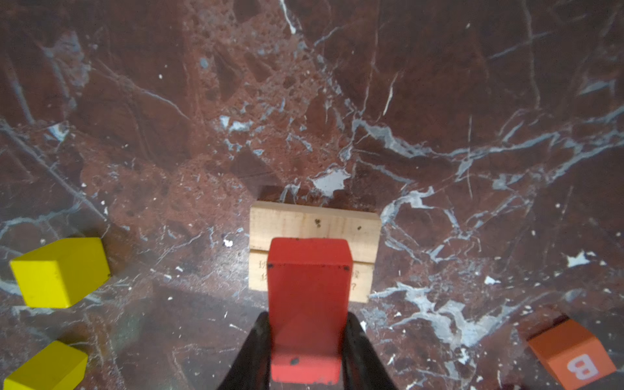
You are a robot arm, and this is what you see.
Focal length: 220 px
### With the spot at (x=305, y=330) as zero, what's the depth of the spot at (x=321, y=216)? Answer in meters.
0.042

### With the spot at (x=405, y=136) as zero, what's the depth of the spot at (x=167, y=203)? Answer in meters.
0.020

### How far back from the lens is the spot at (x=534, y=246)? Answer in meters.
0.134

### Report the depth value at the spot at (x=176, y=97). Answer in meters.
0.129

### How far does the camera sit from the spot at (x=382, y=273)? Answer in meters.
0.146

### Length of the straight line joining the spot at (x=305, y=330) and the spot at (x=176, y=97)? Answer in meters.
0.134

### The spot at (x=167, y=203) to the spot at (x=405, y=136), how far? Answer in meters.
0.153

